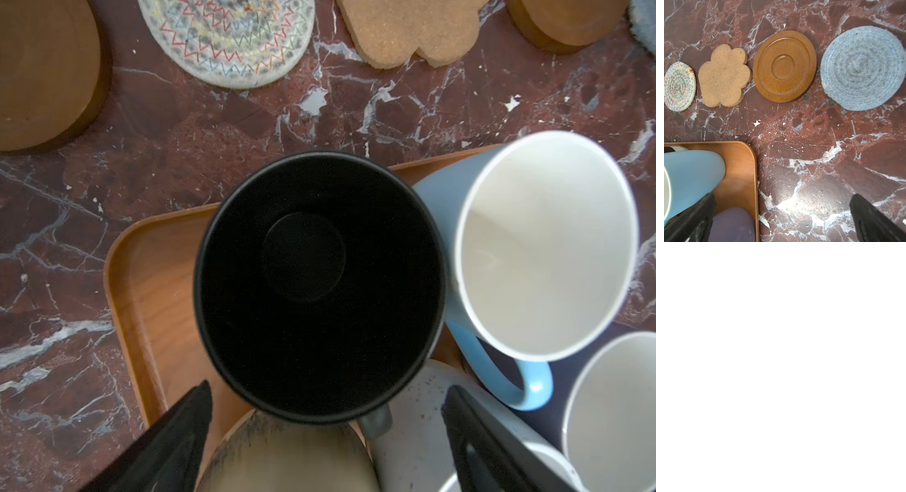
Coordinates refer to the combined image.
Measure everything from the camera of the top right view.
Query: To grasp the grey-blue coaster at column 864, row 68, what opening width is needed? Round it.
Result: It's about 11 cm across.
